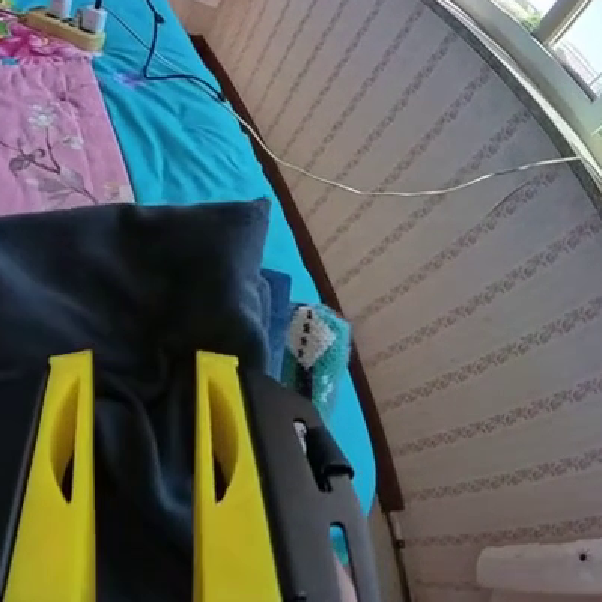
### Measure how far the spot at pixel (196, 190) and the spot at pixel (461, 209) are from each other.
a) 32.9 centimetres b) 62.4 centimetres
b

### Can you measure the spot at pixel (456, 118) to the spot at pixel (240, 89)?
a) 212.4 centimetres b) 44.8 centimetres c) 20.6 centimetres d) 97.5 centimetres
d

### Camera distance of the spot at pixel (196, 190)?
a) 20.4 centimetres b) 61.1 centimetres c) 35.3 centimetres d) 11.8 centimetres
b

### Between the spot at pixel (393, 407) and the spot at pixel (461, 209), what's closest to the camera?
a) the spot at pixel (461, 209) b) the spot at pixel (393, 407)
a

### nearer the camera? the spot at pixel (456, 118) or the spot at pixel (386, 548)
a) the spot at pixel (386, 548) b) the spot at pixel (456, 118)
b

### How much more depth does the spot at pixel (240, 89) have than the spot at pixel (440, 590)?
a) 60.8 centimetres b) 95.5 centimetres
a

### Measure the spot at pixel (440, 590) to the spot at pixel (393, 407), straight line.
a) 52.1 centimetres b) 31.4 centimetres
a

